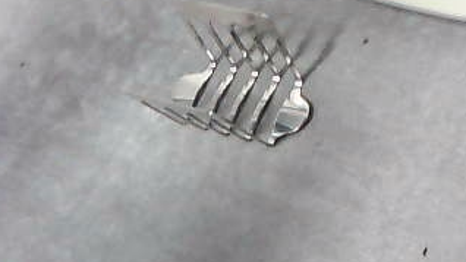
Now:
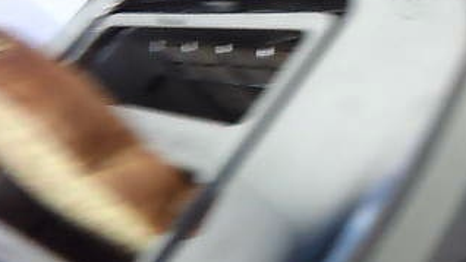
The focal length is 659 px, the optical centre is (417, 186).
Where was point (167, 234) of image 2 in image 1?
out of view
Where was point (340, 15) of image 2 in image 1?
out of view
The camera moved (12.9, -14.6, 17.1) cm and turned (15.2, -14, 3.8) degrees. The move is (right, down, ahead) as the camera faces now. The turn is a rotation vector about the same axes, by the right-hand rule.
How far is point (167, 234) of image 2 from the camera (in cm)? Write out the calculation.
Match in image 1: out of view, so can't triangulate
Depth by eye ≈ 17.1 cm
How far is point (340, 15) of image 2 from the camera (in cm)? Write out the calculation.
Match in image 1: out of view, so can't triangulate
Depth by eye ≈ 19.6 cm
